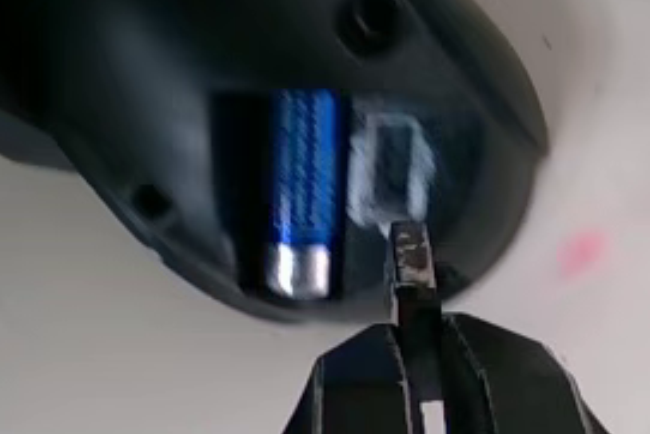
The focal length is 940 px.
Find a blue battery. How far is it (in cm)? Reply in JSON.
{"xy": [308, 118], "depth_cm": 13.3}
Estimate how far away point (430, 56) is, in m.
0.13
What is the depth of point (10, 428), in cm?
19.8
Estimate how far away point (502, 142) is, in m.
0.14
